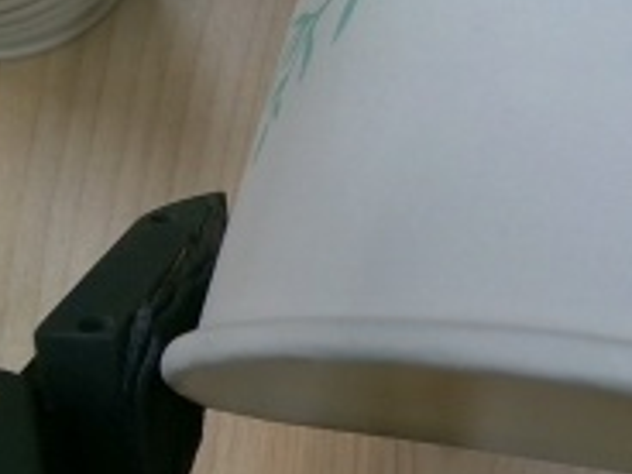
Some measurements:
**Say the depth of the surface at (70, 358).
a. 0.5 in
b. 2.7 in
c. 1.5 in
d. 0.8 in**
b

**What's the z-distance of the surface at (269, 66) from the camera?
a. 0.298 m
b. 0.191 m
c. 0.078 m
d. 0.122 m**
b

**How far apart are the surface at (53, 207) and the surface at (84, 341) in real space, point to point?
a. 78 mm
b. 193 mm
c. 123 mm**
c

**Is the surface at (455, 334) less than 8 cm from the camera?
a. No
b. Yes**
b

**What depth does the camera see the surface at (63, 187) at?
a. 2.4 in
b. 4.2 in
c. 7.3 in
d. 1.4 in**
c

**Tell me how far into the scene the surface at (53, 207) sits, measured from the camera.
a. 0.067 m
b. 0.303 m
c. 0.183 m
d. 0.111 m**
c

